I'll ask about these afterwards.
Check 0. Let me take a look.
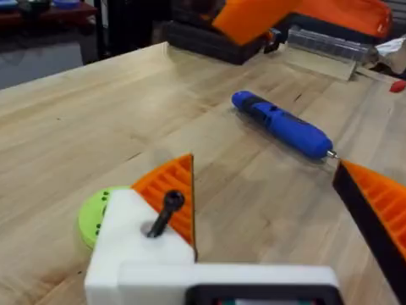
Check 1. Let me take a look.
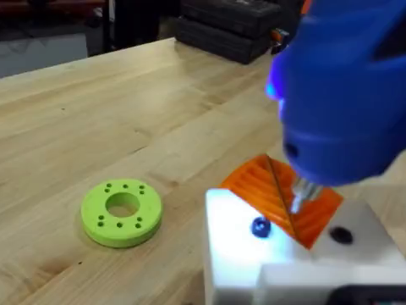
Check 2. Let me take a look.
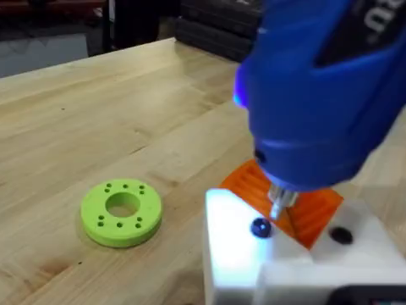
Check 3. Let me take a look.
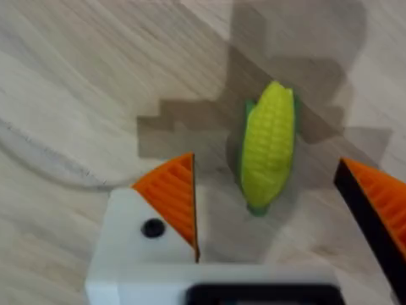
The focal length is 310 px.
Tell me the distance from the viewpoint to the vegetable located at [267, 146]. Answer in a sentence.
It's 7.8 inches away.

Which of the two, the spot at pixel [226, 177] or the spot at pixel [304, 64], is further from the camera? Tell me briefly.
Probably the spot at pixel [226, 177].

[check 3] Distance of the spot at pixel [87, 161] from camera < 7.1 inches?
no

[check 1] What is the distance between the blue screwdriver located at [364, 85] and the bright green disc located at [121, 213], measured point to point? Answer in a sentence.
I'd say 12.0 inches.

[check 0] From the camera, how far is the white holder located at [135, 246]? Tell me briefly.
About 5.7 inches from the camera.

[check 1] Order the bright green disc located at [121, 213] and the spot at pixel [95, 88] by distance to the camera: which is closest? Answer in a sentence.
The bright green disc located at [121, 213] sits closer.

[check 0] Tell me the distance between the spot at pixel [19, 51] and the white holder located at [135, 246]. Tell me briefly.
Approximately 61.4 inches.

